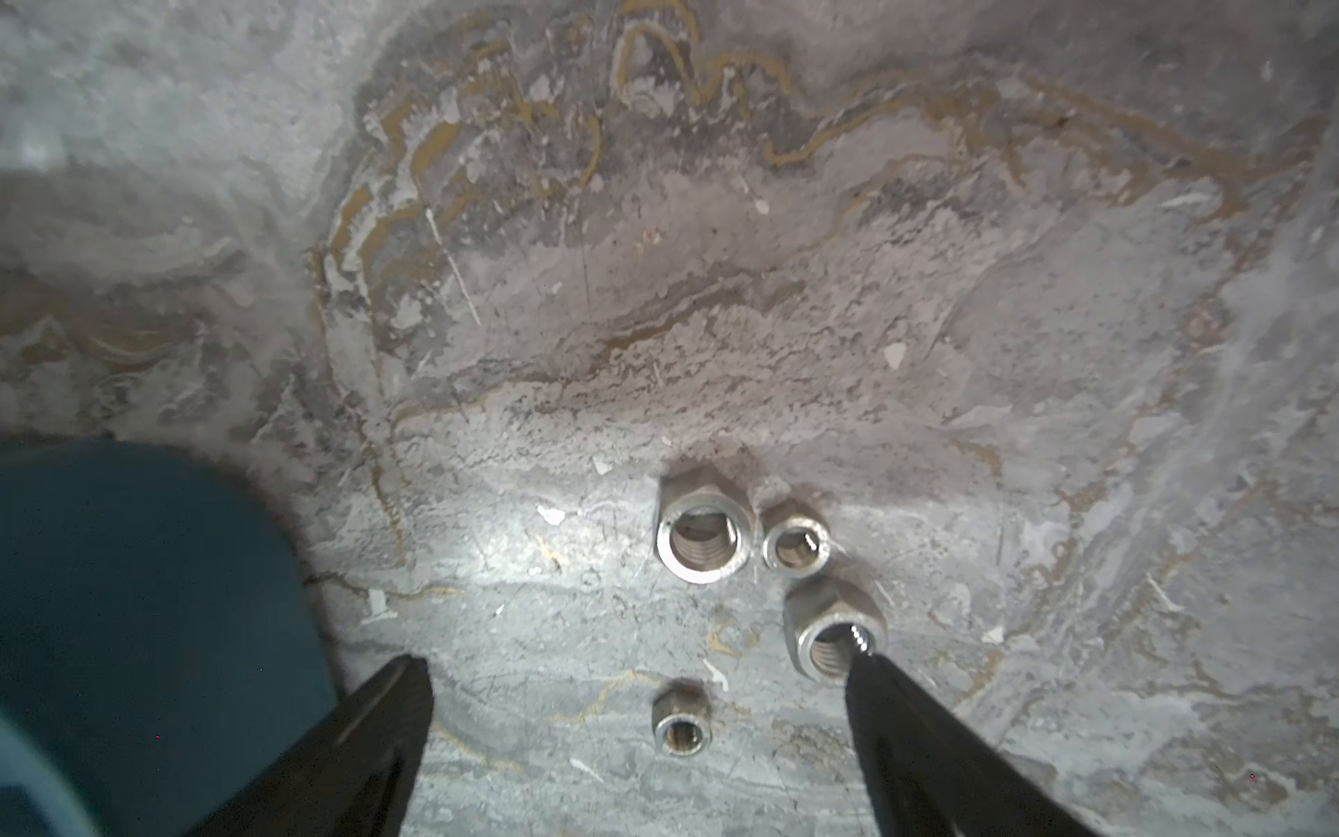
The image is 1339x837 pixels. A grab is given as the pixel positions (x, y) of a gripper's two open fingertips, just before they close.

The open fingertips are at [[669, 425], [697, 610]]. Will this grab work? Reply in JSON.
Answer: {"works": true}

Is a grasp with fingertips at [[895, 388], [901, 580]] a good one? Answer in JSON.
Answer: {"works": false, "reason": "misses"}

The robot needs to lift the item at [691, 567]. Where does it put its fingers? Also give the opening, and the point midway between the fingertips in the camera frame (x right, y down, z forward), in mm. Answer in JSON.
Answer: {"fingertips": [[723, 620], [744, 412]], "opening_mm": 56, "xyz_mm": [24, 27, 122]}

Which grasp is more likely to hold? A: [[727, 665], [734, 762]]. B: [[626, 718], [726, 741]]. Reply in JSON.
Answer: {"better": "B", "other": "slips"}

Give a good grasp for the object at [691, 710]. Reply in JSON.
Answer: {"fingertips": [[616, 721], [743, 715]]}

